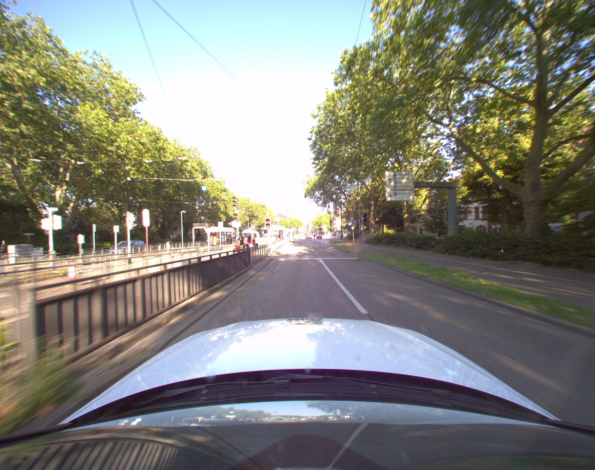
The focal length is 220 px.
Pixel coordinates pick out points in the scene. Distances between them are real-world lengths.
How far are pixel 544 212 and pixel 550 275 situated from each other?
2.44 meters

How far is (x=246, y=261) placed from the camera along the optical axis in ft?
34.2

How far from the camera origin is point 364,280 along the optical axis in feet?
25.1

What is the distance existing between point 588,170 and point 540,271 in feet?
14.3

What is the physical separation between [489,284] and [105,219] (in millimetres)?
40553

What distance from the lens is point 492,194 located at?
69.0ft

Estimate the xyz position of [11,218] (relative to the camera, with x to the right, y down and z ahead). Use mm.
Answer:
(-28176, -1429, 21599)

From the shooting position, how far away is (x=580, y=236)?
8.69 metres

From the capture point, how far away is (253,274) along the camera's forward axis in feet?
29.6

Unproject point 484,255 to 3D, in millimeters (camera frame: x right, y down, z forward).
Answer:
(9498, 1113, 11596)

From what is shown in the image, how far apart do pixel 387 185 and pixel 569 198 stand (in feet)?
25.5

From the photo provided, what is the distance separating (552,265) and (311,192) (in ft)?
93.0

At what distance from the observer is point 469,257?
473 inches

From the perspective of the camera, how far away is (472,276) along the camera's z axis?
22.8 feet

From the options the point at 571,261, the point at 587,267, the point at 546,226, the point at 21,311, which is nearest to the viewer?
the point at 21,311

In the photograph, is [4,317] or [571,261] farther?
[571,261]

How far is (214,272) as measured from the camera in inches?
258

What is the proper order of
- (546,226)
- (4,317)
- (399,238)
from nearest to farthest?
(4,317) < (546,226) < (399,238)

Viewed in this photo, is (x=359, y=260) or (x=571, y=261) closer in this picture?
(x=571, y=261)

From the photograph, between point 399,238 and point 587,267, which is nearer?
point 587,267

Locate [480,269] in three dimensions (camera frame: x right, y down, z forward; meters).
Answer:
(6.80, 1.35, 8.46)

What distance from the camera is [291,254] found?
19.2 m

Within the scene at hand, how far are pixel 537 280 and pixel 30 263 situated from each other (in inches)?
472
